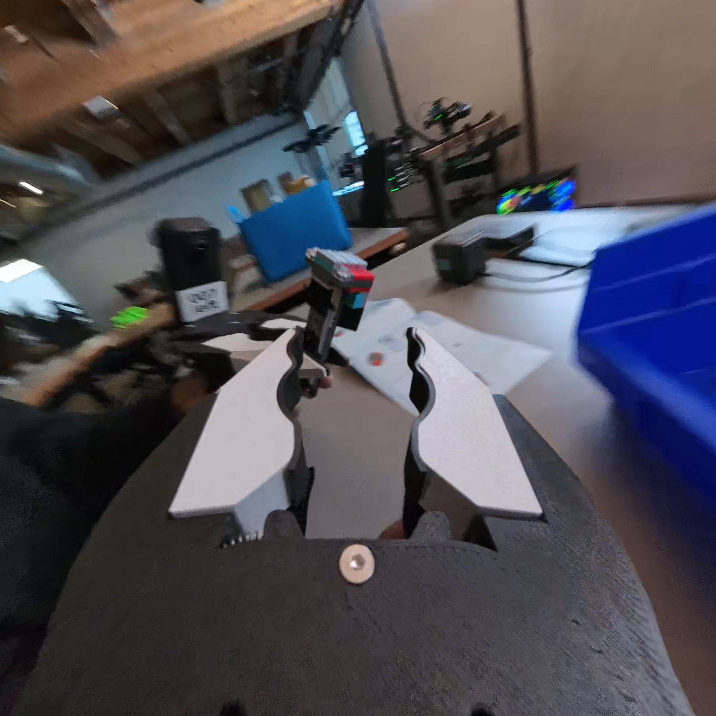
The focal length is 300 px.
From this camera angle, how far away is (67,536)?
267mm

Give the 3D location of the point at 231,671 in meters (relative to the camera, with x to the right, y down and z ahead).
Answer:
(-0.017, 0.041, 0.040)

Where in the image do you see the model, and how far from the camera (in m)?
[337,294], 0.159 m

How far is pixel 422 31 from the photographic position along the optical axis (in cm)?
307.4

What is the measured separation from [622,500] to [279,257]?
1265mm

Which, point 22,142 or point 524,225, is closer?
point 524,225

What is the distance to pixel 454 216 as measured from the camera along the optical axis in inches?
109.00

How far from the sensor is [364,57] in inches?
158.37

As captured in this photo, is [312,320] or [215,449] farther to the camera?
[312,320]

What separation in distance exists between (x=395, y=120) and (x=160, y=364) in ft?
14.103

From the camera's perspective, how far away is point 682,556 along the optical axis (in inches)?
5.33

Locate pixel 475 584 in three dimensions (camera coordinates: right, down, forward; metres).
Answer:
(0.019, 0.037, 0.049)

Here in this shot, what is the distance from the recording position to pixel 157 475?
0.221 feet

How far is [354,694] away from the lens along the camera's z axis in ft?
0.125

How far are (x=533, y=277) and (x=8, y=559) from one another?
576 mm

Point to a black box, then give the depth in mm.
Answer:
[459,259], 431 mm

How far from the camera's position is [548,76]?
2.302 metres

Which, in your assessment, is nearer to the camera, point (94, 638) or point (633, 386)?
point (94, 638)

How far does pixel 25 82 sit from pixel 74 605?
5.586 metres
